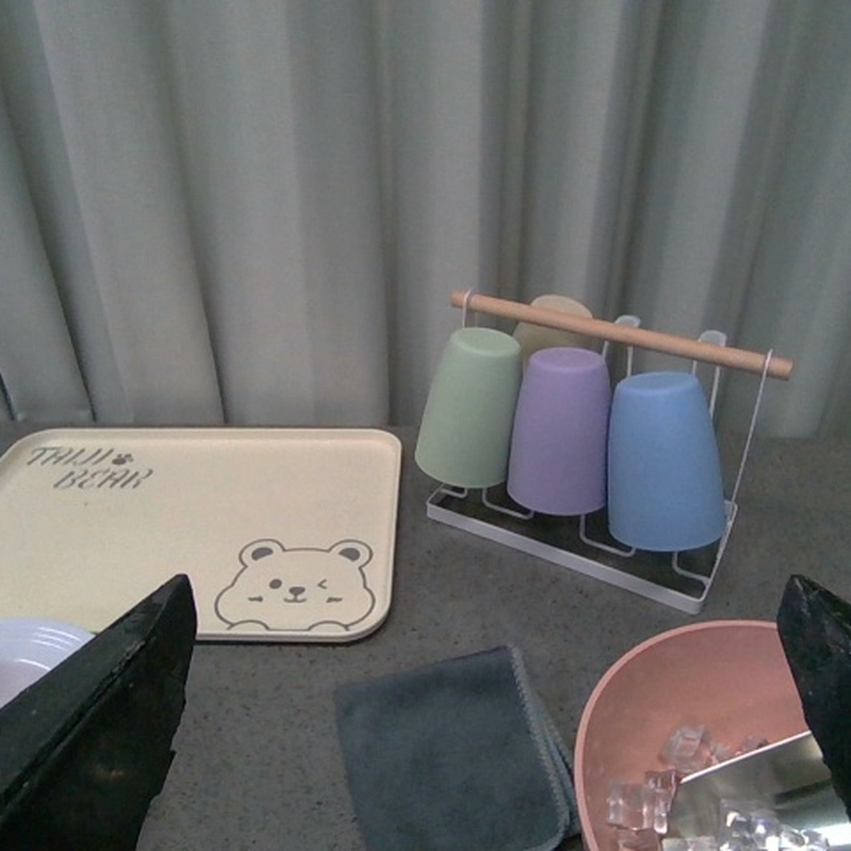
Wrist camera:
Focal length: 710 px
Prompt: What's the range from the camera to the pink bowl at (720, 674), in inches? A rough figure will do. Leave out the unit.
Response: 15

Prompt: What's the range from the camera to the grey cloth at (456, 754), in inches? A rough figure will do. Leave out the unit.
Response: 16

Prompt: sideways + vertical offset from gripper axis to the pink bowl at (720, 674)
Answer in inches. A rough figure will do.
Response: right: 6, down: 9

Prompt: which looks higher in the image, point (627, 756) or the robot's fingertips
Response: the robot's fingertips

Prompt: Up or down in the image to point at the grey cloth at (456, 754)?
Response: down

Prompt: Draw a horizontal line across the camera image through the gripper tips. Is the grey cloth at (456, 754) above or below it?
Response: below

